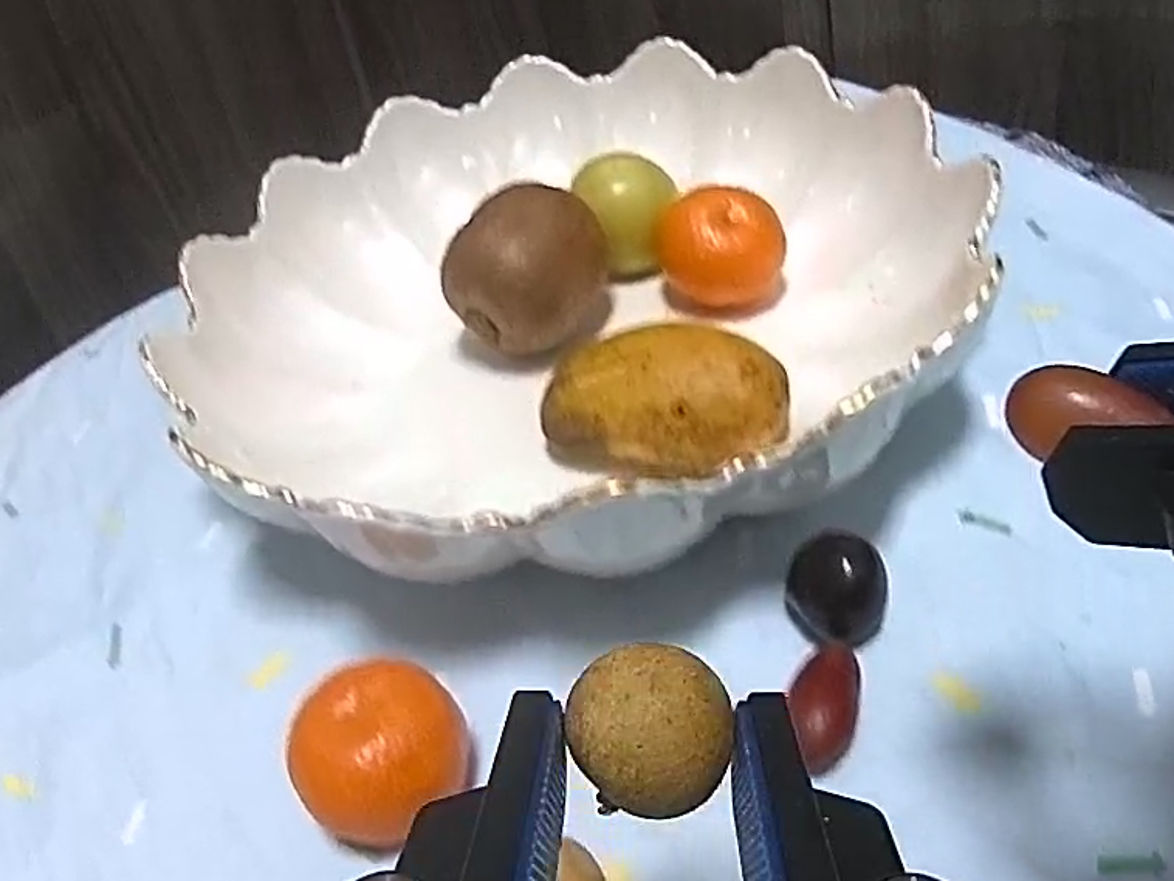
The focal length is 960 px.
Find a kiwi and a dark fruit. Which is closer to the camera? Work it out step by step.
Kiwi: pixel (524, 268), depth ≈ 31.5 cm
Dark fruit: pixel (834, 576), depth ≈ 23.8 cm
Compare the depths: 23.8 < 31.5
Answer: dark fruit
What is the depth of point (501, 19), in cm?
61.5
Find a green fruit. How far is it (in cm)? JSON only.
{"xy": [628, 192], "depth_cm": 35.1}
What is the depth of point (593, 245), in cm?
33.0
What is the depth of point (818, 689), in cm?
22.2
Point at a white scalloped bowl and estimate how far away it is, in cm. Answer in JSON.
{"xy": [327, 395], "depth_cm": 33.7}
